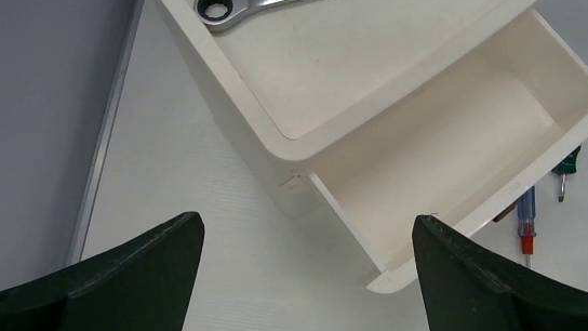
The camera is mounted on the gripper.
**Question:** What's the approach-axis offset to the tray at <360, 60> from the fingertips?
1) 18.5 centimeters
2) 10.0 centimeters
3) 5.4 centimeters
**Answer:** 1)

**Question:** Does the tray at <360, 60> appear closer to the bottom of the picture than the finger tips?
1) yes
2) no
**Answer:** 2)

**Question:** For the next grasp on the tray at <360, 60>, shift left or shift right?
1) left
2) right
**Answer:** 2)

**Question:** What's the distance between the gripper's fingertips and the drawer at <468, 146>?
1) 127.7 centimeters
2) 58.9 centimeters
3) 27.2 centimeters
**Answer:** 3)

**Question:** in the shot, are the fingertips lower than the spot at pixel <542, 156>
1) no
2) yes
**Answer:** 2)

